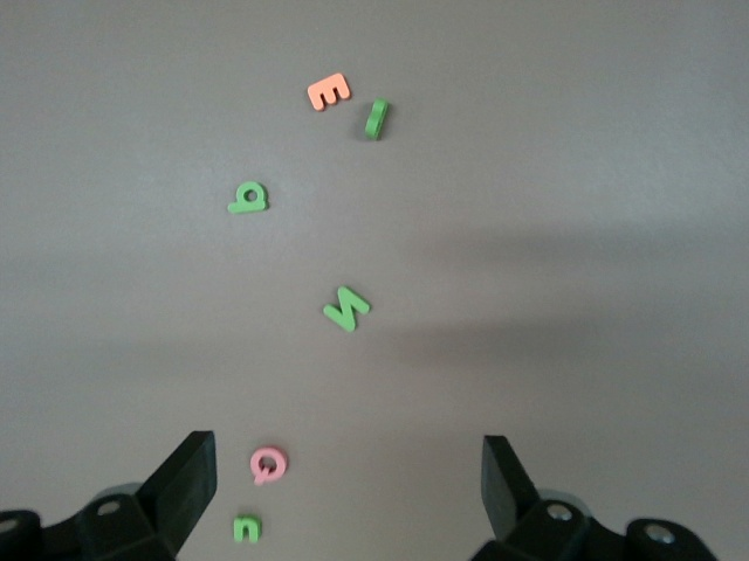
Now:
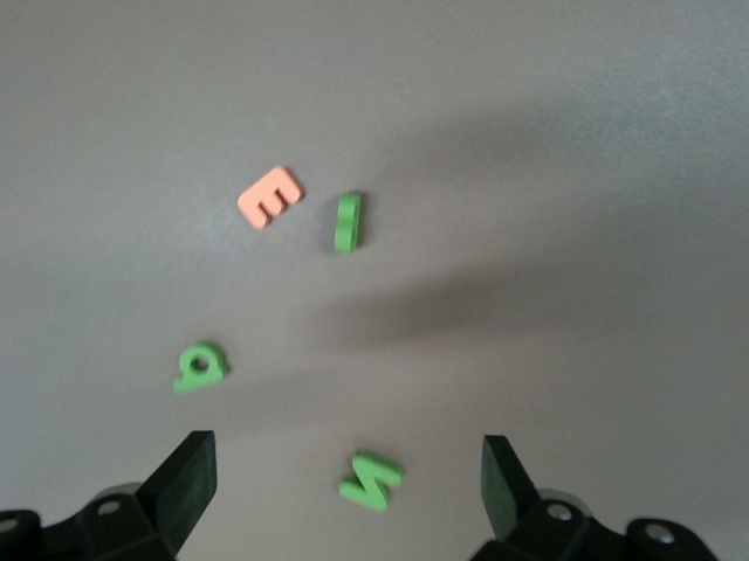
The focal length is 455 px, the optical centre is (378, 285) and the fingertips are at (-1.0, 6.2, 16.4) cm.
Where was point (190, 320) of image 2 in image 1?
[251, 165]
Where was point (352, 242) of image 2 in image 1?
[377, 131]
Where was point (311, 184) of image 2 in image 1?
[358, 89]
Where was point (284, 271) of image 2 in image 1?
[326, 144]
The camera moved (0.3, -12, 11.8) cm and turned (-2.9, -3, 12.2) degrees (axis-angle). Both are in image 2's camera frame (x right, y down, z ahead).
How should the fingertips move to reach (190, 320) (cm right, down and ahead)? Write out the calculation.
Match in image 1: (251, 165)
Lens distortion: small
Corrected for the turn = (251, 165) rotated by (2.9, 3, -12.2) degrees = (250, 169)
Disparity in y = 169 - 320 = -151 px
Pixels from centre = 169 - 285 = -116 px
Depth = (focal length * move down - pixels from centre * move ahead) / disparity = (455 * (-12) - (-116) * 11.8) / (-151) = (-5460 - (-1368.8)) / (-151) = -4091.2 / (-151) = 27.1 cm
Right of the camera = (x - centre x) * depth / focal length = (190 - 378) * 27.1 / 455 = -11.2 cm
Down from the camera = (y - centre y) * depth / focal length = (320 - 285) * 27.1 / 455 = 2.1 cm
From the fingertips = (right, down, depth) - fingertips = (-11.2, 2.1, 27.1) - (-1.0, 6.2, 16.4) = (-10.2, -4.1, 10.7) cm
Is that point where the fingertips would close? no
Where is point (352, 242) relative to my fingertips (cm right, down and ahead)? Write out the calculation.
Match in image 1: (377, 131)
Lens distortion: small
Corrected for the turn = (377, 131) rotated by (2.9, 3, -12.2) degrees = (365, 106)
Disparity in y = 106 - 242 = -136 px
Pixels from centre = 106 - 285 = -179 px
Depth = (focal length * move down - pixels from centre * move ahead) / disparity = (455 * (-12) - (-179) * 11.8) / (-136) = (-5460 - (-2112.2)) / (-136) = -3347.8 / (-136) = 24.6 cm
Right of the camera = (x - centre x) * depth / focal length = (352 - 378) * 24.6 / 455 = -1.4 cm
Down from the camera = (y - centre y) * depth / focal length = (242 - 285) * 24.6 / 455 = -2.3 cm
From the fingertips = (right, down, depth) - fingertips = (-1.4, -2.3, 24.6) - (-1.0, 6.2, 16.4) = (-0.4, -8.5, 8.2) cm
Is that point where the fingertips would close? no
